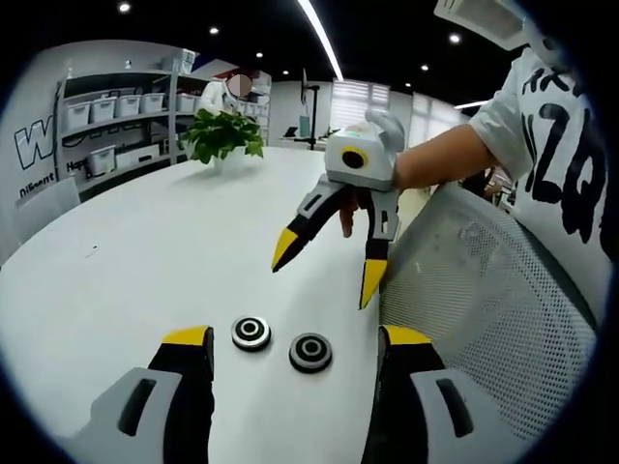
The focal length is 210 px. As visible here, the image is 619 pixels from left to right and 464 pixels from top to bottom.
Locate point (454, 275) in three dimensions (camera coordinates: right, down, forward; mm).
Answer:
(185, 49, 201)

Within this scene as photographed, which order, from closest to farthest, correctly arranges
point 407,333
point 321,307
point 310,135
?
1. point 407,333
2. point 321,307
3. point 310,135

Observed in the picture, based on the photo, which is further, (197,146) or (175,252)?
(197,146)

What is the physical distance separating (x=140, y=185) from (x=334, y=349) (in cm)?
100.6

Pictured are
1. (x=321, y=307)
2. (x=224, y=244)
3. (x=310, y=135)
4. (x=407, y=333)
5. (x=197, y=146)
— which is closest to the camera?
(x=407, y=333)

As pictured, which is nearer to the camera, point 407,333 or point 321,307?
point 407,333

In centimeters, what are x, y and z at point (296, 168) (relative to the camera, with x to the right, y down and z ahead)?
(-4.2, -34.0, 99.4)

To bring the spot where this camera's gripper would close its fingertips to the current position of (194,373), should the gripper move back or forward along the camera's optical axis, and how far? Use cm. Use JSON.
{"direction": "back", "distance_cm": 5.4}

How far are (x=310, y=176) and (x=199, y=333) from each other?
84.1cm

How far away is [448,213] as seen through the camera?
0.251 meters

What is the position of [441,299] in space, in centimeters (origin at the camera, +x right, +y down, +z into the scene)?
(16.9, 7.8, 20.3)

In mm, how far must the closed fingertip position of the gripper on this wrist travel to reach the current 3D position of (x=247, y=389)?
113

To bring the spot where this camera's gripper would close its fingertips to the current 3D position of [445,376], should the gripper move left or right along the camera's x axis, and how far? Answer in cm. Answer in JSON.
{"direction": "right", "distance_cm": 5.0}

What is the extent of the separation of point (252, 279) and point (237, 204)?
0.999 ft

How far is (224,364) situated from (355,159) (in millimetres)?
248

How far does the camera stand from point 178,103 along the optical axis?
70.47 inches

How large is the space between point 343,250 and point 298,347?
226mm

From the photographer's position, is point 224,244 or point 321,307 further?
point 224,244

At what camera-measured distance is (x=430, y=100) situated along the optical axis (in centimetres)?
366.9

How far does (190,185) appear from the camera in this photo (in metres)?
0.687

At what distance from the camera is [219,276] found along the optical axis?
11.32 inches

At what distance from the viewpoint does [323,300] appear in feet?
0.881

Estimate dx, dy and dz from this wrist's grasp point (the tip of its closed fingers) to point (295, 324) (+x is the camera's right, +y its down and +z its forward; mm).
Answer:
(-15, 47, 115)

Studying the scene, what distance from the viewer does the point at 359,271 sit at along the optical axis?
330 mm

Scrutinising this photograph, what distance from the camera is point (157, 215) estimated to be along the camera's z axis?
0.451 m

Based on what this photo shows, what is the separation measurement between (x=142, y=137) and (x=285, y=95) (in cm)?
411.9

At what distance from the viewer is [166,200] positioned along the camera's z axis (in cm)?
54.6
